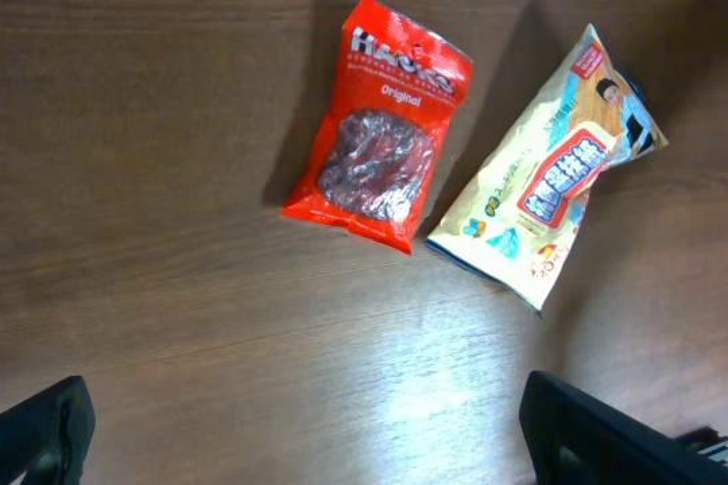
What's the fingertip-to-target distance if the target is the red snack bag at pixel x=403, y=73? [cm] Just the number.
27.6
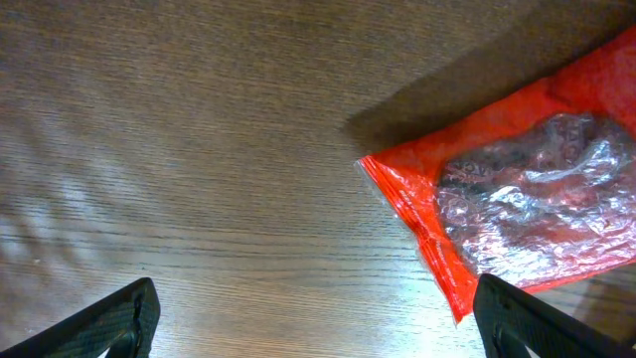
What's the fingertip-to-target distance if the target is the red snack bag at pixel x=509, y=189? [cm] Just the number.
9.8
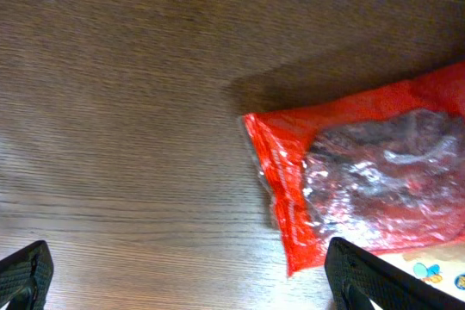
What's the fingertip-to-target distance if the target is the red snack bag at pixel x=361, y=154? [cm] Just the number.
10.0
